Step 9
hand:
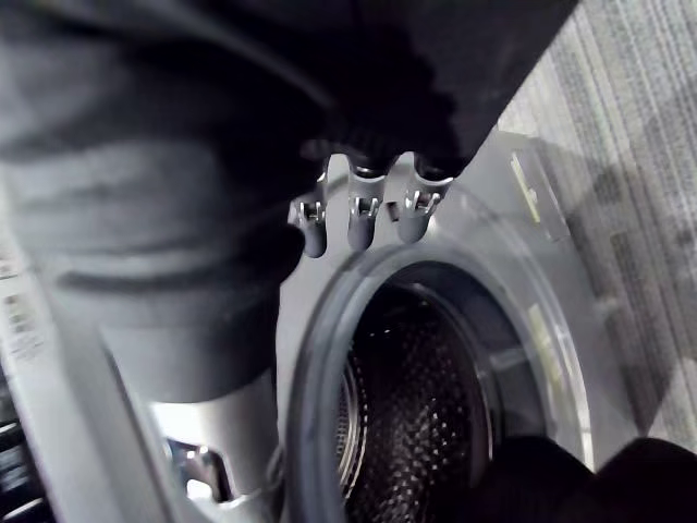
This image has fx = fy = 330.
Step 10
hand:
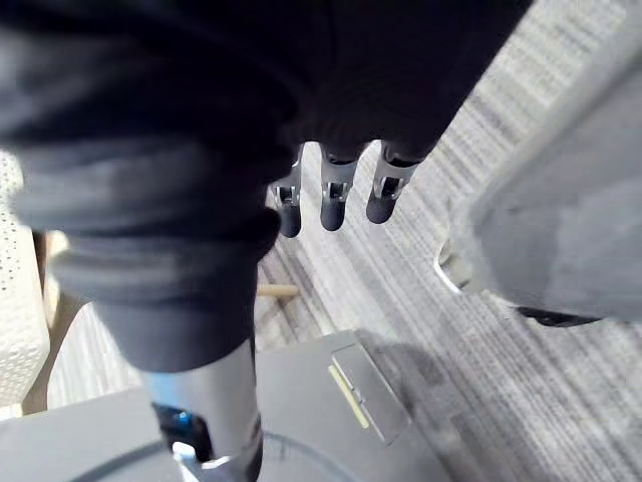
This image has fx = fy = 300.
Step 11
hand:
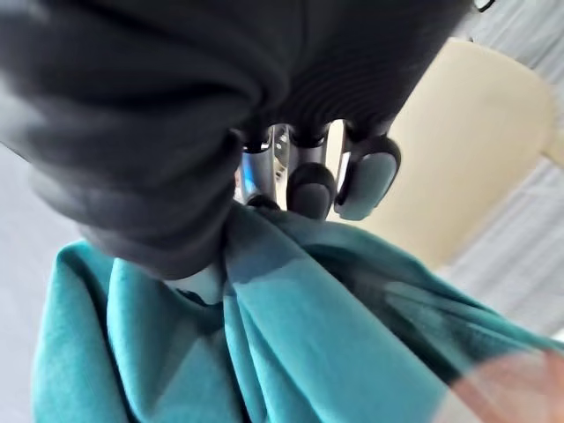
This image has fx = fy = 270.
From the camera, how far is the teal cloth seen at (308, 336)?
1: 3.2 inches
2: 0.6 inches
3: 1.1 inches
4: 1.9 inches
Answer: 1
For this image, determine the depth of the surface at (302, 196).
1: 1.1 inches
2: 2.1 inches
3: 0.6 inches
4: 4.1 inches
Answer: 4
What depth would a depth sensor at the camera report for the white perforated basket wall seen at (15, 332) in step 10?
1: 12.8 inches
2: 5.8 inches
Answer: 1
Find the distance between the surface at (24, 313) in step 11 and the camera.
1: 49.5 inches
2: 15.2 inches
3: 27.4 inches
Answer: 2
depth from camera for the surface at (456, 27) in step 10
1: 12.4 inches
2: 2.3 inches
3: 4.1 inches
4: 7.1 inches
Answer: 2
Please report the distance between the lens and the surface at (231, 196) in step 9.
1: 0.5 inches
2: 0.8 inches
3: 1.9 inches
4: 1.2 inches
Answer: 3
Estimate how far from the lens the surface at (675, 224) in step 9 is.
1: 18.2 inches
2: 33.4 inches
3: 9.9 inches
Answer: 1
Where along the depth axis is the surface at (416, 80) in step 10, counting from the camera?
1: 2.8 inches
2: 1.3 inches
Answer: 1
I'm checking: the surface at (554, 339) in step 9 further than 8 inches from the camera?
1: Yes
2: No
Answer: 1
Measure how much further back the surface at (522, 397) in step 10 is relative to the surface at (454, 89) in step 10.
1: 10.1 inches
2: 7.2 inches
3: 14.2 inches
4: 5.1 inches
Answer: 3
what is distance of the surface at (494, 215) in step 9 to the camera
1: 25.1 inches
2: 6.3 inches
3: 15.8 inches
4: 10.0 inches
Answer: 3
